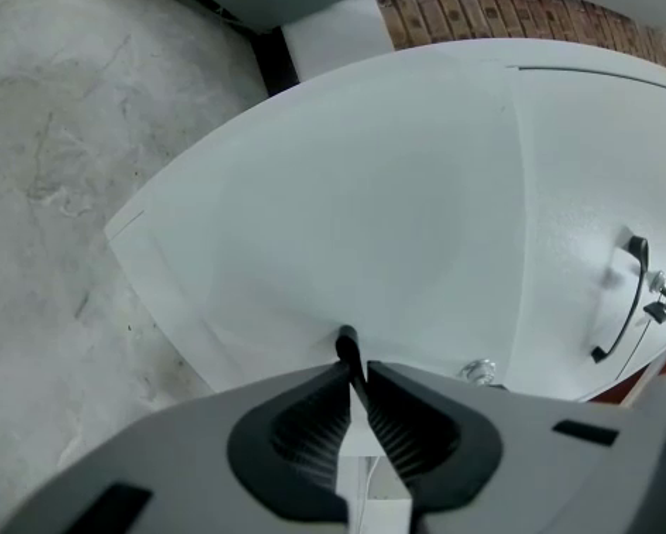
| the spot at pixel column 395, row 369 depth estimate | 0.093 m. |
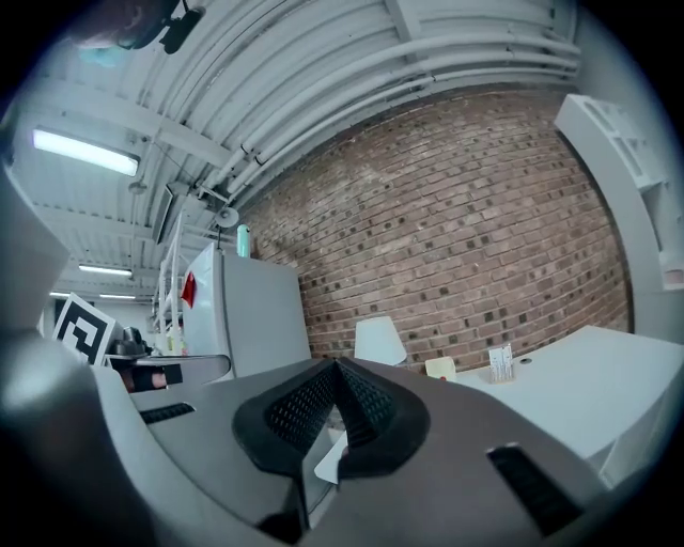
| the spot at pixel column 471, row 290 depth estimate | 0.626 m. |
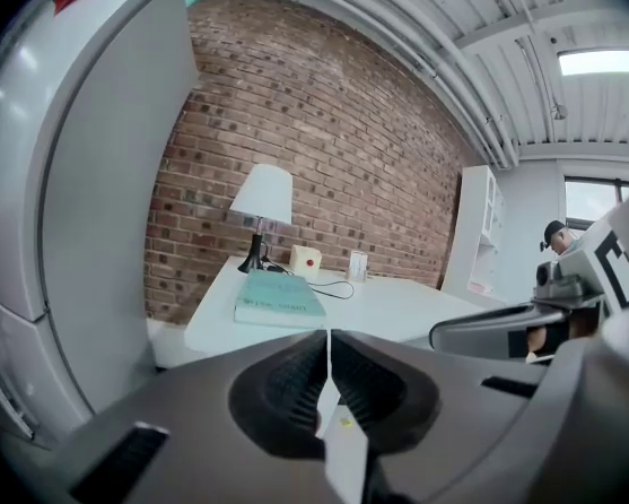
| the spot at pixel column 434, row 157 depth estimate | 1.126 m. |
